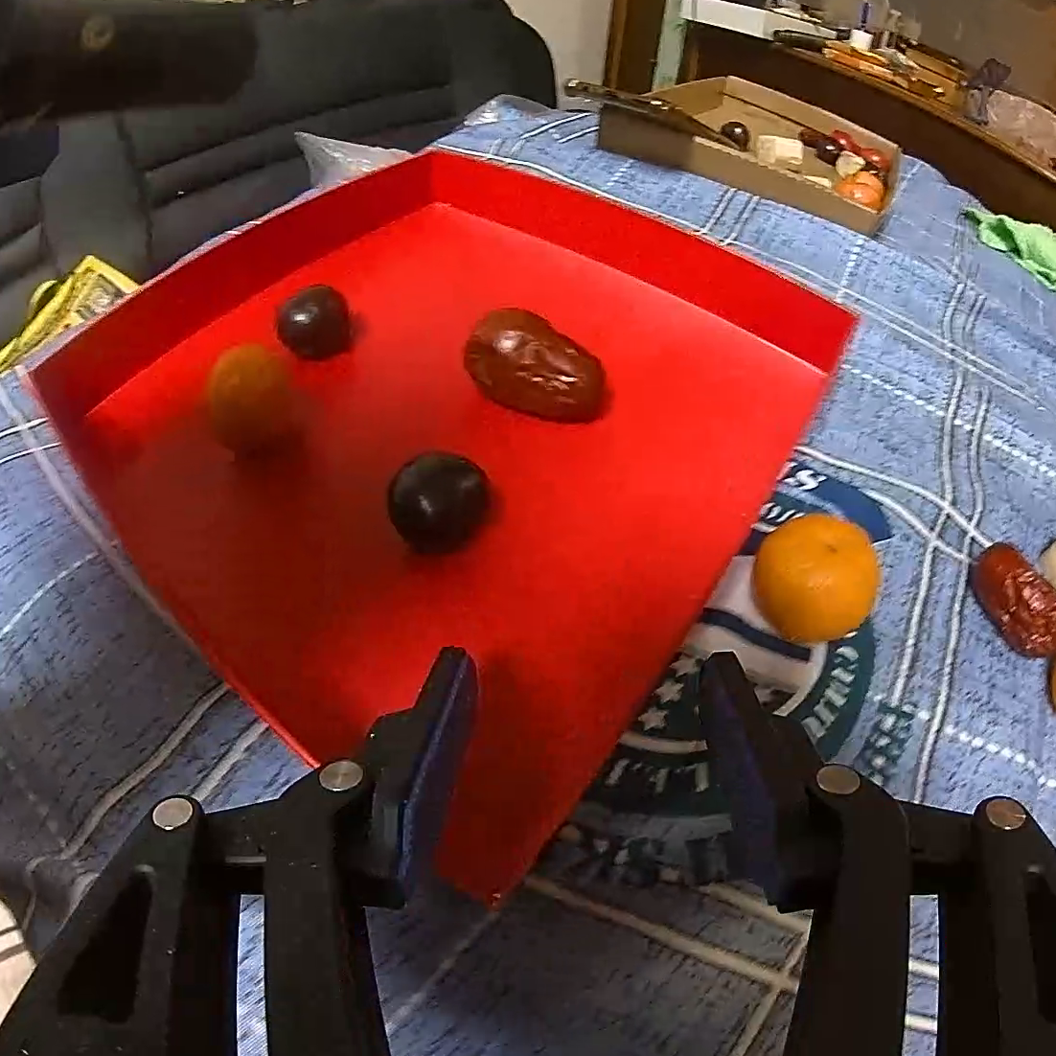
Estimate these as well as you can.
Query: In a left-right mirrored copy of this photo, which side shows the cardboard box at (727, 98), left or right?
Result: left
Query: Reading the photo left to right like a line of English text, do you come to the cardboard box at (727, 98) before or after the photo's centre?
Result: after
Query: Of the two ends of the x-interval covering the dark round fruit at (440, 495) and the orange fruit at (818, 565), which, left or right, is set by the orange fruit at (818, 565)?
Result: right
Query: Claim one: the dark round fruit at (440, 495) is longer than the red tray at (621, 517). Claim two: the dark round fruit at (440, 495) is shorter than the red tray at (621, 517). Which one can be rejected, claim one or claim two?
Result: claim one
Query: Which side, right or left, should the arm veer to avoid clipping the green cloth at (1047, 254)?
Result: left
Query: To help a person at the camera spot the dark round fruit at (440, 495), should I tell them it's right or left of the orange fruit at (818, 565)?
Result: left
